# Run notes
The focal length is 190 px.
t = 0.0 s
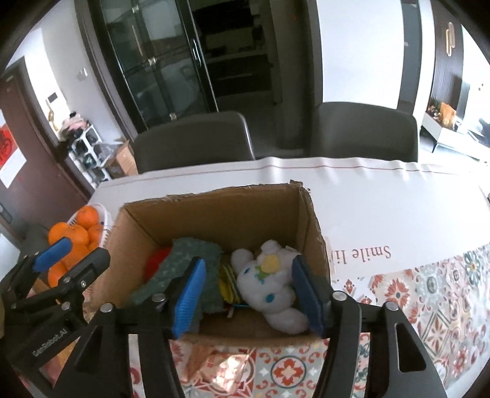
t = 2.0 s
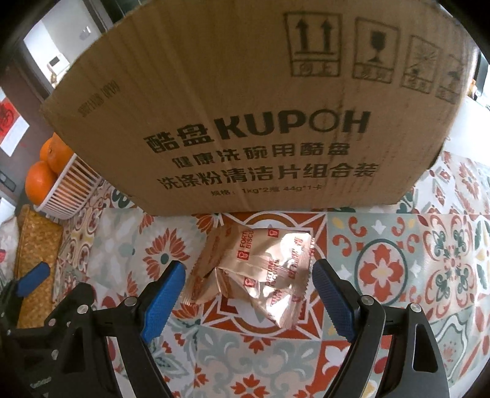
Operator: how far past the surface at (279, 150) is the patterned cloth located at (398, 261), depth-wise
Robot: about 27 millimeters
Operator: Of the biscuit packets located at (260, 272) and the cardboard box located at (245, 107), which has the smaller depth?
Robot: the cardboard box
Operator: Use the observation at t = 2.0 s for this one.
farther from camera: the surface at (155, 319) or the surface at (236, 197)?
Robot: the surface at (236, 197)
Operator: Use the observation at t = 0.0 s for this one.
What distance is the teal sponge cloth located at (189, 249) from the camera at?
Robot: about 235 millimeters
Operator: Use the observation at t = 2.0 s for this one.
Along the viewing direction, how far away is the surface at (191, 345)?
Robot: about 120 millimeters
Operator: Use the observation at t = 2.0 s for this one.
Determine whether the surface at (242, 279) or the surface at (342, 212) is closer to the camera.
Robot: the surface at (242, 279)
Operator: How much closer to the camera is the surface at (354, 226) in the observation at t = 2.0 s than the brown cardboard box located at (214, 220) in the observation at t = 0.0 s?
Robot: 99 millimeters
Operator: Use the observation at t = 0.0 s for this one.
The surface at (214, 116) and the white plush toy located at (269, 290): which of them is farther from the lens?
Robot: the surface at (214, 116)
